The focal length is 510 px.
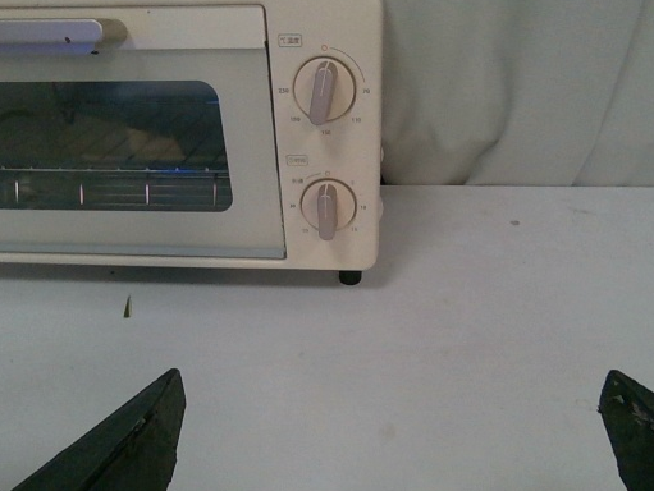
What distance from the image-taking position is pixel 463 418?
27.9 cm

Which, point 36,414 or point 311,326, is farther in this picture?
point 311,326

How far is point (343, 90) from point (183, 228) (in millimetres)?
146

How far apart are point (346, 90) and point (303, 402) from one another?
18.1 centimetres

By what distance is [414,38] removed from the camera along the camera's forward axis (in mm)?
472

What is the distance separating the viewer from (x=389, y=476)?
24.8 cm

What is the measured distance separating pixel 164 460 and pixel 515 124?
49.6 centimetres

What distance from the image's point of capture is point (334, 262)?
35.6 centimetres

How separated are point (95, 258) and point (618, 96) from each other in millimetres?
486

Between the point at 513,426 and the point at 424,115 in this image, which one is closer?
the point at 513,426

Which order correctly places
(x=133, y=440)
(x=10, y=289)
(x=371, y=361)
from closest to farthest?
1. (x=133, y=440)
2. (x=371, y=361)
3. (x=10, y=289)

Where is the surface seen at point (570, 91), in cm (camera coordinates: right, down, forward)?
(23.1, -14.7, 48.2)

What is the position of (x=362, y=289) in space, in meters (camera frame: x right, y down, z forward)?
(0.027, 0.034, 0.388)

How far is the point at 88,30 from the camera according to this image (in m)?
0.267

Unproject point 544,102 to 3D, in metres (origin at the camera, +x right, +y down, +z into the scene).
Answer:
(0.210, -0.138, 0.490)

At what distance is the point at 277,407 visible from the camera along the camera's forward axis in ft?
0.946

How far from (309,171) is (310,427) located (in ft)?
0.503

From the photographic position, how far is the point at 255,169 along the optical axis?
0.328 m

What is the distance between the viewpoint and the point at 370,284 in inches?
15.53

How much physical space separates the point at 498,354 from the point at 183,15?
0.903ft

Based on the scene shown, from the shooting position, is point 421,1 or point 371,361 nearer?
point 371,361

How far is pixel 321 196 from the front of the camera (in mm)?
310

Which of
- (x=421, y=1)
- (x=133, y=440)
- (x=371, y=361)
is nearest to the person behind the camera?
(x=133, y=440)
